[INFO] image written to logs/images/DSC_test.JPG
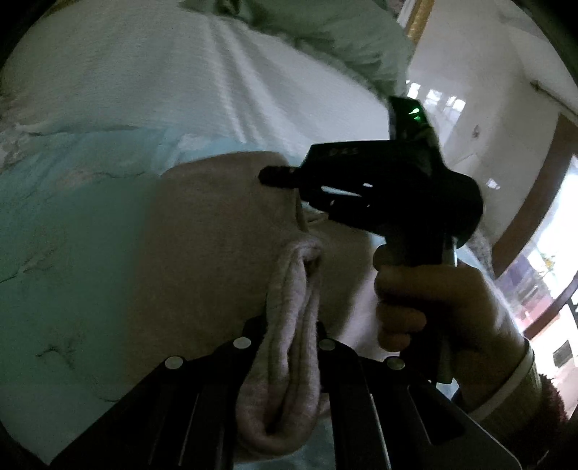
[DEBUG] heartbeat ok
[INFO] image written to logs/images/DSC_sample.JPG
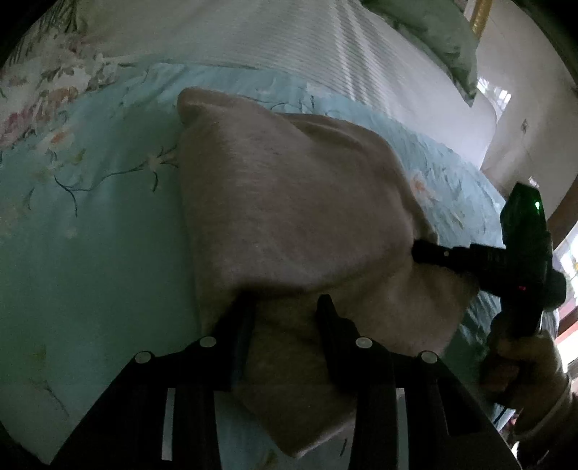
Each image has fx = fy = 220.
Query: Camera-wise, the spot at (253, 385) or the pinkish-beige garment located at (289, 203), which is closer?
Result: It's the spot at (253, 385).
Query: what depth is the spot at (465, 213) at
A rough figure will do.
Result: Its depth is about 0.31 meters.
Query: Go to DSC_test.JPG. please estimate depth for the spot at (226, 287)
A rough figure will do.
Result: Roughly 0.14 meters from the viewpoint.
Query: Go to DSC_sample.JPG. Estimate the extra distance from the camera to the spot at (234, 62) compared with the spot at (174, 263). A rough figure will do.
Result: I'd say 0.21 meters.
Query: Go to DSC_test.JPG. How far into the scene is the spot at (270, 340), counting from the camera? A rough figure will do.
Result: Roughly 0.08 meters from the viewpoint.
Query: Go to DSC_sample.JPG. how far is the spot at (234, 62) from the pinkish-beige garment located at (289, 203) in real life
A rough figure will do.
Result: Looks like 0.43 meters.
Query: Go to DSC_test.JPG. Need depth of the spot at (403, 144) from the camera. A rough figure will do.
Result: Estimated at 0.08 meters.
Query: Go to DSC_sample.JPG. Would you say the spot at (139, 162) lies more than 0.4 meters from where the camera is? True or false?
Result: false
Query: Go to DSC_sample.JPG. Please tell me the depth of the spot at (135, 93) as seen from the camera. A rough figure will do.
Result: It's roughly 0.23 meters from the lens.
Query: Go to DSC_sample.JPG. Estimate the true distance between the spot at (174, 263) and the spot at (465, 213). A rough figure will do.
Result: They're about 0.45 meters apart.
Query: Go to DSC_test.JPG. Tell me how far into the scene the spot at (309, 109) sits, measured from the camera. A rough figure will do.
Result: Maybe 0.44 meters.
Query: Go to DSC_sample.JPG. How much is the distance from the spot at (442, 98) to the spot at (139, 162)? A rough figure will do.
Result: About 0.78 meters.
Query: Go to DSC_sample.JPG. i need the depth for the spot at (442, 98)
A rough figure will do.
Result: Roughly 0.45 meters.
